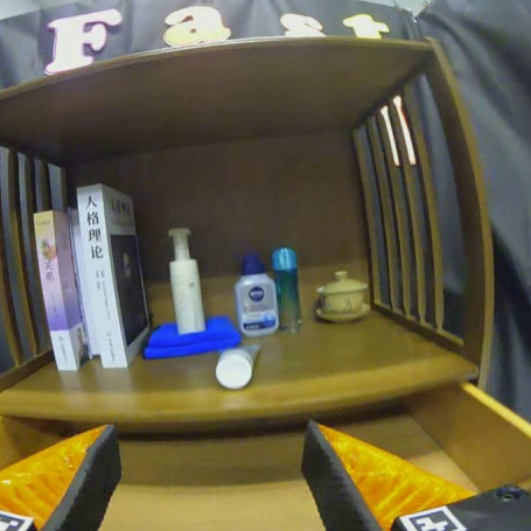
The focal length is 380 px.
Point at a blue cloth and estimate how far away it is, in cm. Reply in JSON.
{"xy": [190, 340], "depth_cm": 51.8}
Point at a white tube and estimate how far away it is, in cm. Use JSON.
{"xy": [235, 368], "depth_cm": 37.6}
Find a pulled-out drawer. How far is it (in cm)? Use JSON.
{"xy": [208, 517], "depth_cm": 29.7}
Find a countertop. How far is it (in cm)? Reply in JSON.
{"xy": [348, 365], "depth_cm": 39.6}
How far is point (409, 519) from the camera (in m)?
0.065
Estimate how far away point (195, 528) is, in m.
0.281
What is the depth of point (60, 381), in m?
0.432
